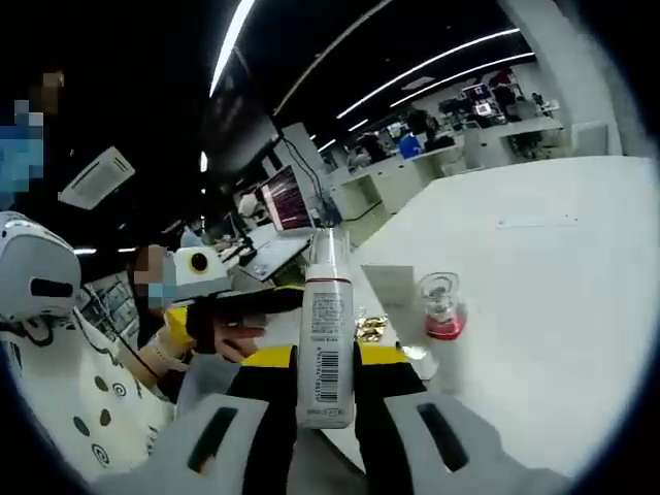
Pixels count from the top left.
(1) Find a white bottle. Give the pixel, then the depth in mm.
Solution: (x=326, y=335), 103mm
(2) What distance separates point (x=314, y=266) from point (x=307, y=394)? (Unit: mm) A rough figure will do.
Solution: 72
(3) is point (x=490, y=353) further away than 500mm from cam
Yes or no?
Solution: no
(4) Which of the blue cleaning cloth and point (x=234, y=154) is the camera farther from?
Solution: not in view
